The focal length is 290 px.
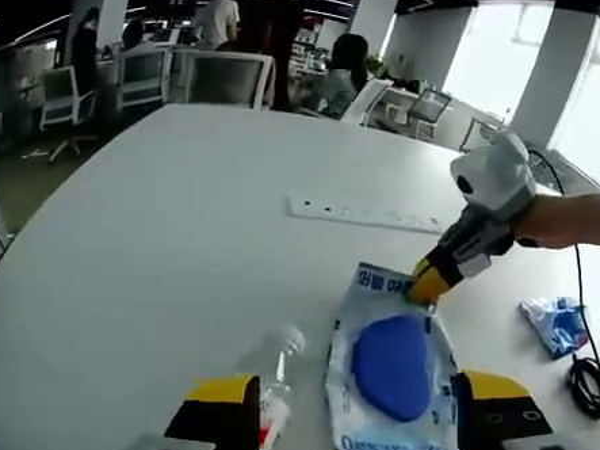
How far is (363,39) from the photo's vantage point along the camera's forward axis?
5.004ft

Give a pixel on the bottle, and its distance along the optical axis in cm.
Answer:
[272, 382], 16.8 cm

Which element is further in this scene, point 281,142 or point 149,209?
point 281,142

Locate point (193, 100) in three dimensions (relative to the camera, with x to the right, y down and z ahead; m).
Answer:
(-0.615, -0.678, 1.401)

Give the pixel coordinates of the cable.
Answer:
(589,382)

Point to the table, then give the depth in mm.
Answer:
(148, 227), 348 mm

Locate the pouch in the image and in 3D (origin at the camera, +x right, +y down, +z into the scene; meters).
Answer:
(388,376), at (0.072, 0.131, 0.214)

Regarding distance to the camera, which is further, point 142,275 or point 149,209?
point 149,209

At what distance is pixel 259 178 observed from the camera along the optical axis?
49.5cm

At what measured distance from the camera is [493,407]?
6.3 centimetres

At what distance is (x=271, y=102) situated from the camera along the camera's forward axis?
1.679m

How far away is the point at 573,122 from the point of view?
62.65 inches

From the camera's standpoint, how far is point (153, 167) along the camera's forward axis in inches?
18.96

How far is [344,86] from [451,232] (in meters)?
1.563

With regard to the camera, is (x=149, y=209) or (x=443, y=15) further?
(x=443, y=15)

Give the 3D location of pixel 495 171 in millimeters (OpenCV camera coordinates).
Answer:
(177, -55, 217)

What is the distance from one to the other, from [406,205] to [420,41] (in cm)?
563.8

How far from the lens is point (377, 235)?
411mm

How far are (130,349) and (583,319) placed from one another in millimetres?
601

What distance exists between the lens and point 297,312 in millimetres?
278

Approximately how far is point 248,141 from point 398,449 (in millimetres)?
631
